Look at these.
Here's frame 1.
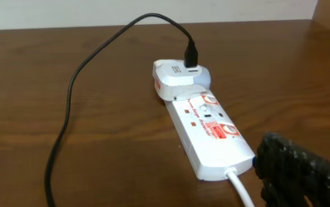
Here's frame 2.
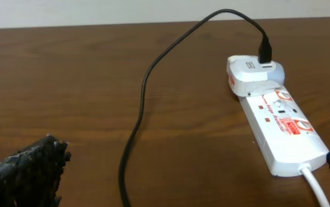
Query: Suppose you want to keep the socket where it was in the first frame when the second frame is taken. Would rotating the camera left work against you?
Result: yes
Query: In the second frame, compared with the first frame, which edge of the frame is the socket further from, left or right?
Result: left
